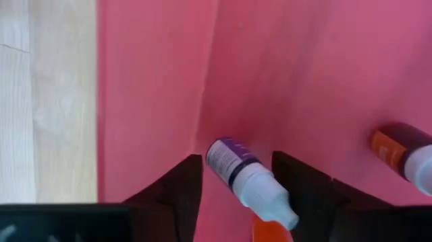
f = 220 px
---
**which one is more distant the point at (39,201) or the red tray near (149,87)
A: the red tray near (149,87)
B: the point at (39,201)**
B: the point at (39,201)

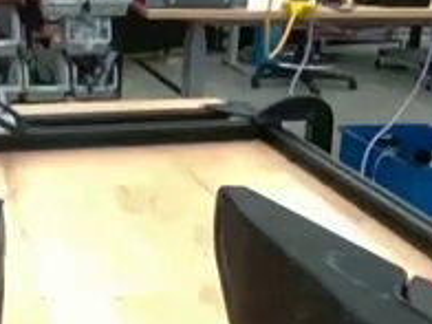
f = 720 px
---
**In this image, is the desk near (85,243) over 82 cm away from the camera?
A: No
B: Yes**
A: No

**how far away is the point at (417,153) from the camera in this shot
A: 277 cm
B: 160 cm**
A: 277 cm

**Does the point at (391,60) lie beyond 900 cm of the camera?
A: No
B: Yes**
A: No

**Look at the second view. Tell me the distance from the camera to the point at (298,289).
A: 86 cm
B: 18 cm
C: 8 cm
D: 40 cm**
C: 8 cm

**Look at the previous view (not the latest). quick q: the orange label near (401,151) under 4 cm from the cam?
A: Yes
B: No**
B: No

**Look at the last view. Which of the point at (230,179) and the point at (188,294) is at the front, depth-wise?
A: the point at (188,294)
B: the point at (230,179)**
A: the point at (188,294)

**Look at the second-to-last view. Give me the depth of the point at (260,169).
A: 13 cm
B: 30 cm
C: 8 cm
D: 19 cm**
C: 8 cm

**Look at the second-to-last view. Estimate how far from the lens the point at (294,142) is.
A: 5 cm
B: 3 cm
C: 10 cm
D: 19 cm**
C: 10 cm

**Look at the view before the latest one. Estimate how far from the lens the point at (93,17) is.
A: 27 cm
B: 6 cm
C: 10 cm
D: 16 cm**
C: 10 cm

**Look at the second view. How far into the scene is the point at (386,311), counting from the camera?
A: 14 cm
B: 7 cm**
B: 7 cm

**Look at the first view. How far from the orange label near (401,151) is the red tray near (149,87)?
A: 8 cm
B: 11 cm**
B: 11 cm

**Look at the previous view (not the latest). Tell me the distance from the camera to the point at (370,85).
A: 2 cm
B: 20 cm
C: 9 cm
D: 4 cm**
C: 9 cm

